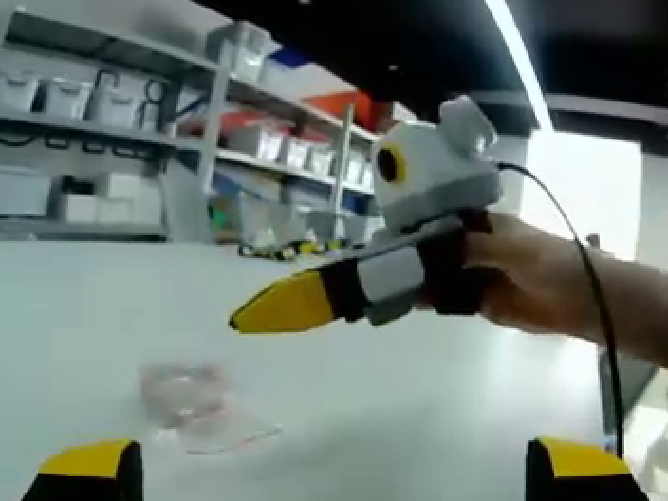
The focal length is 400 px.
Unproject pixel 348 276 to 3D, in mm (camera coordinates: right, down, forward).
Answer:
(8, 13, 213)

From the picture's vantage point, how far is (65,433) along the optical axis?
0.19 metres

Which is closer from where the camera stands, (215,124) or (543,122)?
(215,124)

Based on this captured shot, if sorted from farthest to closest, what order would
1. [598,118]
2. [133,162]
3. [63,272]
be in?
[598,118], [133,162], [63,272]

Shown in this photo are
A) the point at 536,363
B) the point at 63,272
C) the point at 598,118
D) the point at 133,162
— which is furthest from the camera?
the point at 598,118

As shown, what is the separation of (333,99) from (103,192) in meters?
2.77

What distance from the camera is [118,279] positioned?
2.030ft

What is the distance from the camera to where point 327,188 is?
390.4 cm

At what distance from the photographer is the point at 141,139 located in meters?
2.10

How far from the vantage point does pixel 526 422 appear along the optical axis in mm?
306

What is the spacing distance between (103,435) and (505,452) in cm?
27.9

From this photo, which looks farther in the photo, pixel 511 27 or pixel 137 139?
pixel 511 27

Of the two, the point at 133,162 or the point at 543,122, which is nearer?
the point at 133,162

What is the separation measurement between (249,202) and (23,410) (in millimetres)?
2742

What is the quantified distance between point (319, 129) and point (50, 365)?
12.320ft

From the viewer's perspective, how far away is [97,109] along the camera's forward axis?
6.177 feet

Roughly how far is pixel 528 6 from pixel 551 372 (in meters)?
3.47

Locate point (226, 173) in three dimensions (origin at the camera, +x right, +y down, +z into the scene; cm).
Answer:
(-83.5, -60.5, 303.8)

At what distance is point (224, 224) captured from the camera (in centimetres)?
273.1

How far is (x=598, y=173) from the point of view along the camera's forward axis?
175.72 inches

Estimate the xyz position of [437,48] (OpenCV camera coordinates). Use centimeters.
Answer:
(106.5, -211.0, 372.3)

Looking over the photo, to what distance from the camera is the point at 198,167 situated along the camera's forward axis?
95.13 inches

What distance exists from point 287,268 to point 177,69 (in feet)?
6.77
